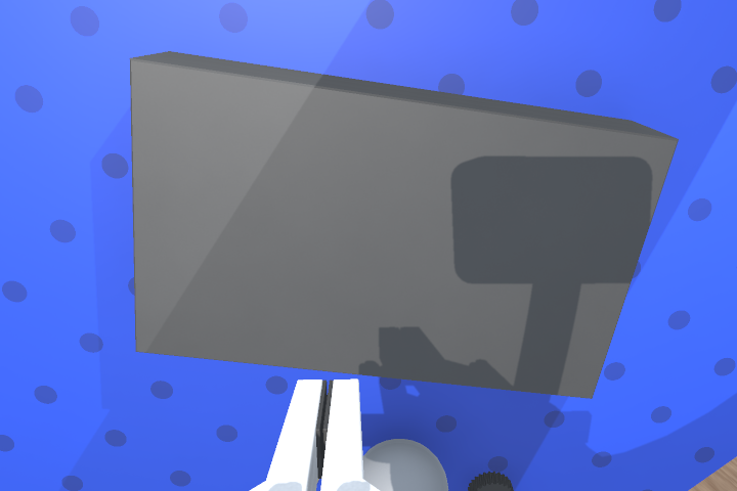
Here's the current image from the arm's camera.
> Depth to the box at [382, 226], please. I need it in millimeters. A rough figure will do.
249mm
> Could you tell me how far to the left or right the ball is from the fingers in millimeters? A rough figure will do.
Right 27mm
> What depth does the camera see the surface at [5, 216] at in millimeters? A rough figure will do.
291mm
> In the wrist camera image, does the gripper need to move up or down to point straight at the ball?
Down
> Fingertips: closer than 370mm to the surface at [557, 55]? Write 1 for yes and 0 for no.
1
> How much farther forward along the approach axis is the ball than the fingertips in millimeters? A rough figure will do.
119mm
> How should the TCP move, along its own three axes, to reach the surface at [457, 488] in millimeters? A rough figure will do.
Right 64mm / down 183mm / forward 160mm
